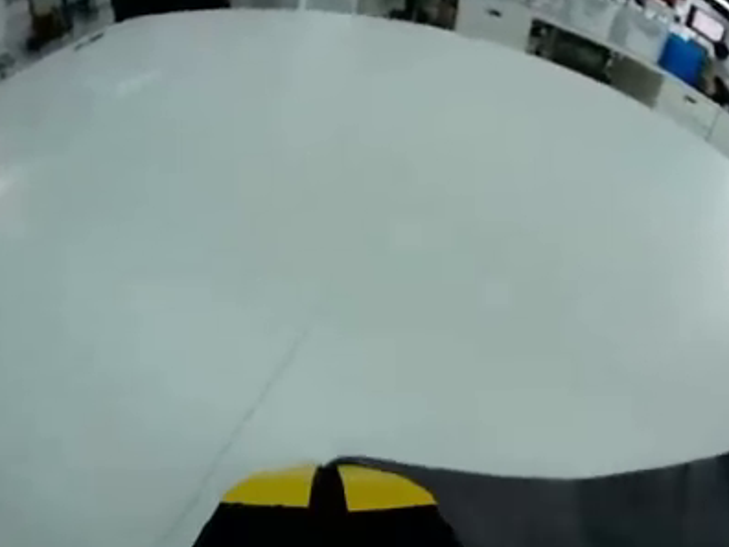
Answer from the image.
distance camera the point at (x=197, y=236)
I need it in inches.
The depth is 9.5 inches.

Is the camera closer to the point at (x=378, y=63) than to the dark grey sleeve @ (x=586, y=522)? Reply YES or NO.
NO.

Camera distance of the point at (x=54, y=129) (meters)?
Approximately 0.365 meters.

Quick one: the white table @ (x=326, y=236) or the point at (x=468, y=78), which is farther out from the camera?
That's the point at (x=468, y=78).

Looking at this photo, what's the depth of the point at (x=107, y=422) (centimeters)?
15.0 centimeters, roughly.

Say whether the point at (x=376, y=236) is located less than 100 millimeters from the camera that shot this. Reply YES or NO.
NO.

